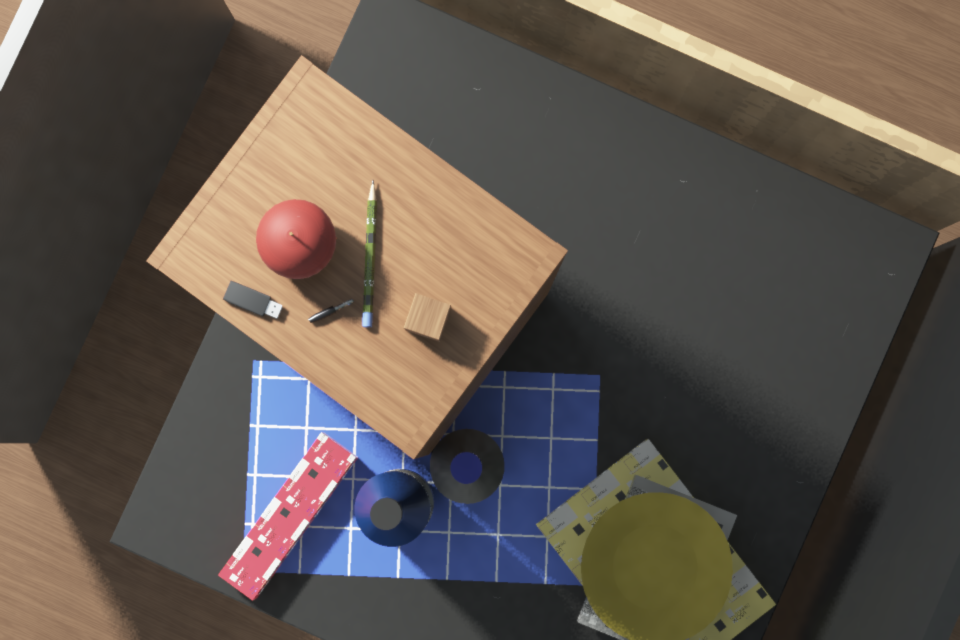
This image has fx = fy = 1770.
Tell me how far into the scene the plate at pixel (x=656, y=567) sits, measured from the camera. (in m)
1.92 meters.
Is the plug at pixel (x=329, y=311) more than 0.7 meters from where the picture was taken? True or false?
True.
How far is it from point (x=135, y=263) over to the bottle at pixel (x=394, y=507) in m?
1.17 meters.
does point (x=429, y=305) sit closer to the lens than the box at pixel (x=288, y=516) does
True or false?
True.
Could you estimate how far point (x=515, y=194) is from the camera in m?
2.00 meters.
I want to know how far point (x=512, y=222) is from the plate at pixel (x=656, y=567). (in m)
0.55 meters.
